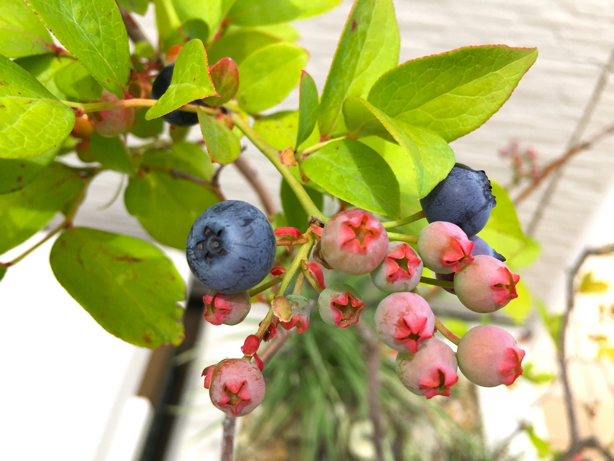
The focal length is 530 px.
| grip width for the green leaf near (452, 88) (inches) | 0.6 |
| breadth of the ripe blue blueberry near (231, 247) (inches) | 0.6 |
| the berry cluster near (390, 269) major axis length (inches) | 2.0 |
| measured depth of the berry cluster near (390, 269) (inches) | 3.3 |
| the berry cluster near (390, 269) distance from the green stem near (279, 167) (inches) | 1.1 |
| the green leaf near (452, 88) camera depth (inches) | 3.6 |
